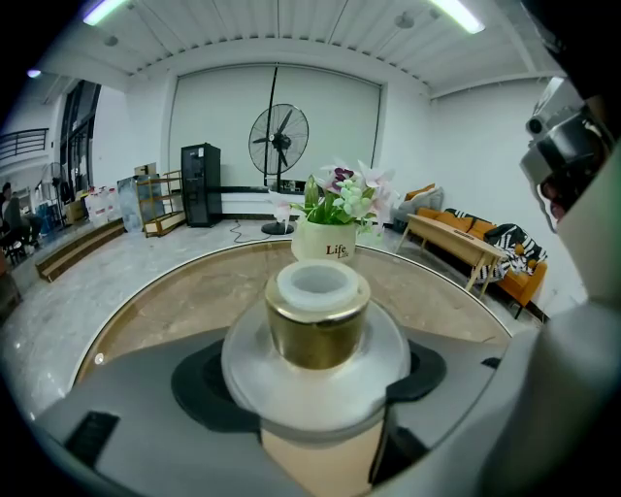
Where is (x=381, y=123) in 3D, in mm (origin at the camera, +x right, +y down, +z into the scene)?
(1164, -2148, 1894)

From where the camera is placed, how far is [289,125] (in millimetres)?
1288

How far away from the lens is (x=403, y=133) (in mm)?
1913

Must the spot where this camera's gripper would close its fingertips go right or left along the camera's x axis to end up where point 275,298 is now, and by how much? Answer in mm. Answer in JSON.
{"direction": "left", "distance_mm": 27}

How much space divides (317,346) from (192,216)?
2346 mm

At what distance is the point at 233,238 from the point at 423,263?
2.13 m

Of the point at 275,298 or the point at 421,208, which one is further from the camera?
the point at 421,208

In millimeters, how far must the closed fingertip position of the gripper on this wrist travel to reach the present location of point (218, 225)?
2253

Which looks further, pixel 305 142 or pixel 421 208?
pixel 421 208

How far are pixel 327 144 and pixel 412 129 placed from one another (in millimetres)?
1631

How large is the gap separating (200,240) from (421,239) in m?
3.17

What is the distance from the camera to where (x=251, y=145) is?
1.48 m

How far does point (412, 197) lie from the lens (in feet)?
6.18

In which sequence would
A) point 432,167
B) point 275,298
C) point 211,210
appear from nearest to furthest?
point 275,298, point 211,210, point 432,167

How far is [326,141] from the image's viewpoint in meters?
2.06

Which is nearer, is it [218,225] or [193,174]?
[193,174]

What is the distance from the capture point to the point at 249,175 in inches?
82.82

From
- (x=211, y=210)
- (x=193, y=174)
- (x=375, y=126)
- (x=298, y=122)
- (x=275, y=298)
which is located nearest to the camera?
(x=275, y=298)

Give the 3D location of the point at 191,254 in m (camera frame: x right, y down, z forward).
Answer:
(-1.095, 0.040, 1.106)

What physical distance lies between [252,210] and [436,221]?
2482 millimetres

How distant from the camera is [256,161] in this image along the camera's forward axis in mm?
1576

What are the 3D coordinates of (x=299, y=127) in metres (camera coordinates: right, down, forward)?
(-0.142, -1.284, 1.269)

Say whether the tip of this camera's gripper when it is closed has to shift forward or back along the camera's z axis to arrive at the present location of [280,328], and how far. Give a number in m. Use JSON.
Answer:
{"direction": "back", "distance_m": 0.040}

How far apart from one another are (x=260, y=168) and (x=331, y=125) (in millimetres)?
1415

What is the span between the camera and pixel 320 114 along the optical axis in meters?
1.84

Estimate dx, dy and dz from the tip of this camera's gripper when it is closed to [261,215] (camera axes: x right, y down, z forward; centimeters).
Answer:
(-83.6, -62.3, 214.6)

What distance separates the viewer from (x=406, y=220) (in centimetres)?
213.5
